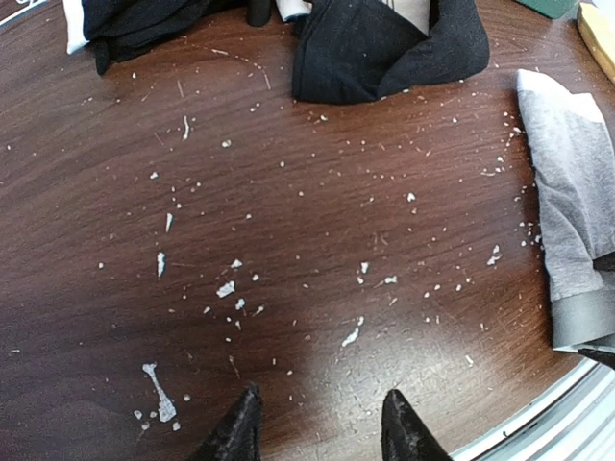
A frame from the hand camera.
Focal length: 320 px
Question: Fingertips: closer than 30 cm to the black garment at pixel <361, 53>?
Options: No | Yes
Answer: Yes

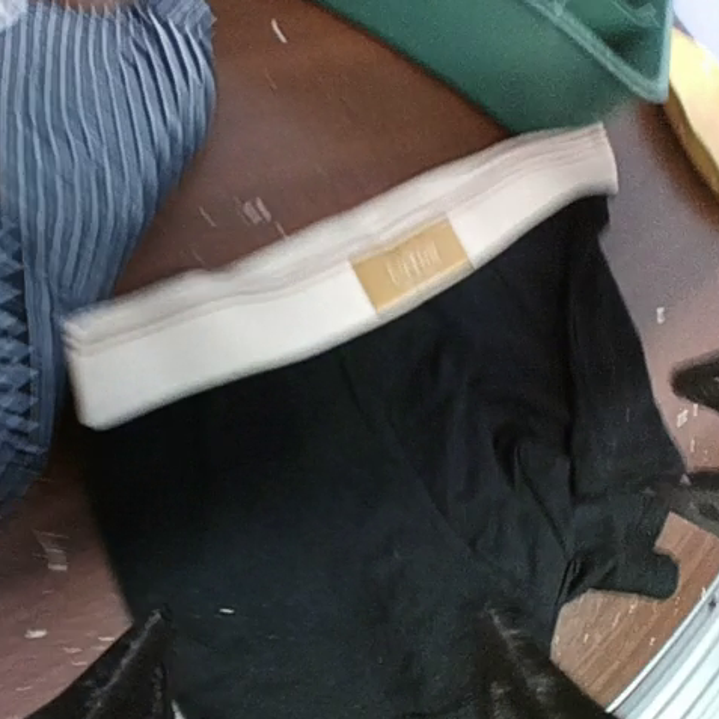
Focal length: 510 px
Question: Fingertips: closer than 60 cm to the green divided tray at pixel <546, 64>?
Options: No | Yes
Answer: Yes

